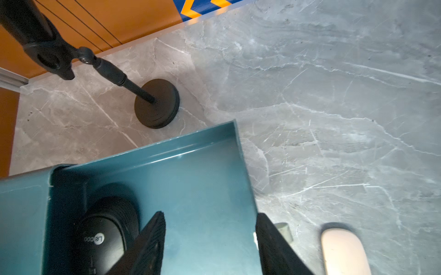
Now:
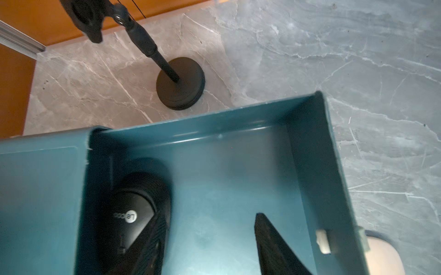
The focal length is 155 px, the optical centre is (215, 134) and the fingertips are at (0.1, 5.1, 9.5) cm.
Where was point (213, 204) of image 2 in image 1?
[178, 218]
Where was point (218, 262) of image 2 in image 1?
[187, 268]
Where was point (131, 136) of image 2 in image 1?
[95, 167]
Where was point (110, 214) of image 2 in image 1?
[81, 238]
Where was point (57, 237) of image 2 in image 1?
[26, 267]
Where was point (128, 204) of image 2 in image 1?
[96, 228]
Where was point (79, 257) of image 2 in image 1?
out of view
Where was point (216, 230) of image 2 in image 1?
[182, 240]
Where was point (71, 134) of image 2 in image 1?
[35, 175]
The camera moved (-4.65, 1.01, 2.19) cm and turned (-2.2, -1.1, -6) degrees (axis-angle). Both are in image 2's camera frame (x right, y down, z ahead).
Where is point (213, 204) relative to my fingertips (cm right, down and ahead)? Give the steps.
In image 1: (178, 218)
Lens distortion: small
With the camera's turn undone = (178, 218) rotated by (2.2, 1.1, 6) degrees = (174, 206)
Shift in x = 174 − 213 = -39 px
Pixels from centre = 174 − 215 = -41 px
Depth = (focal length × move right − pixels from centre × move ahead) / shift = (155 × (-4.65) − (-41) × 2.19) / (-39) = (-720.75 − (-89.79)) / (-39) = -630.96 / (-39) = 16.2 cm
Right of the camera ≈ -0.2 cm
Down from the camera ≈ 6.9 cm
Offset = (right, down, depth) − fingertips = (-0.2, 6.9, 16.2) − (0.1, 5.1, 9.5) = (-0.3, 1.8, 6.7) cm
Would the fingertips close on that exact spot? no
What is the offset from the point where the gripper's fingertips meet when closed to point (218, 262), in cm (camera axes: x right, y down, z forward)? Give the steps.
In image 1: (187, 268)
Lens distortion: small
With the camera's turn undone = (187, 268) rotated by (2.2, 1.1, 6) degrees = (178, 254)
Shift in x = 178 − 218 = -40 px
Pixels from centre = 178 − 215 = -37 px
Depth = (focal length × move right − pixels from centre × move ahead) / shift = (155 × (-4.65) − (-37) × 2.19) / (-40) = (-720.75 − (-81.03)) / (-40) = -639.72 / (-40) = 16.0 cm
Right of the camera ≈ 0.3 cm
Down from the camera ≈ 12.4 cm
Offset = (right, down, depth) − fingertips = (0.3, 12.4, 16.0) − (0.1, 5.1, 9.5) = (0.2, 7.3, 6.5) cm
Would the fingertips close on that exact spot? no
